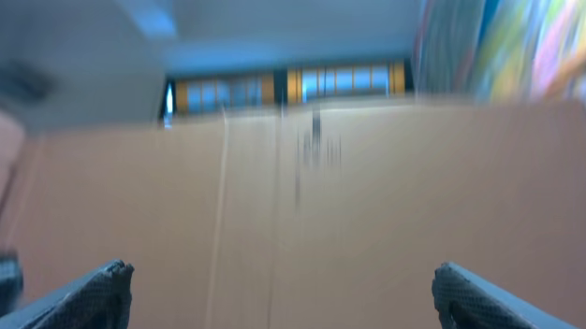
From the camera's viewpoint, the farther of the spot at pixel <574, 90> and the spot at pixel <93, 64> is the spot at pixel <93, 64>.
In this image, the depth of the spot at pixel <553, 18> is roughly 775 mm.
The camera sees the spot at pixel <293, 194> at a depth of 708 mm.
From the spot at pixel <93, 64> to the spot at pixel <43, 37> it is 362 mm.
